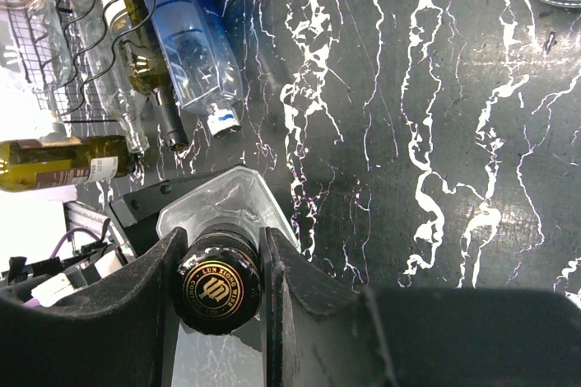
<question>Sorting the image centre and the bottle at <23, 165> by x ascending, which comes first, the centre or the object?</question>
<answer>the object</answer>
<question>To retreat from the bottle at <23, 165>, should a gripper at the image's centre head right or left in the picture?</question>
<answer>right</answer>
